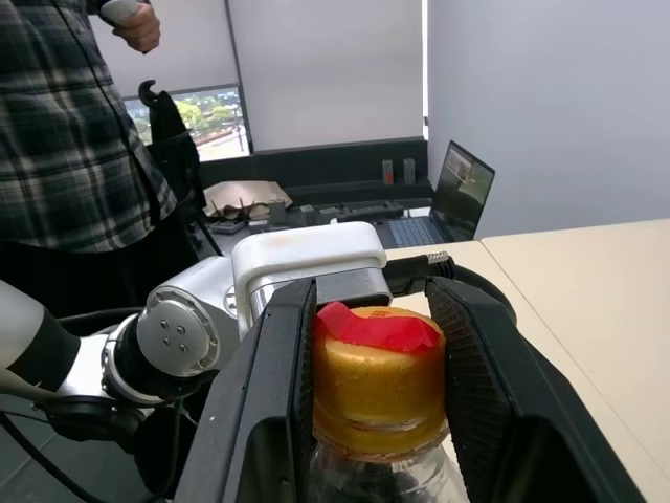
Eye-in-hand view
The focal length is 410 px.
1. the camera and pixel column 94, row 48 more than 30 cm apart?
Yep.
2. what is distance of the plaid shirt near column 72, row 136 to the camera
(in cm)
68.2
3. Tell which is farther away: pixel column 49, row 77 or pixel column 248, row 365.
pixel column 49, row 77
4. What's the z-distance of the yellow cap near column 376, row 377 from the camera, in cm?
7.8
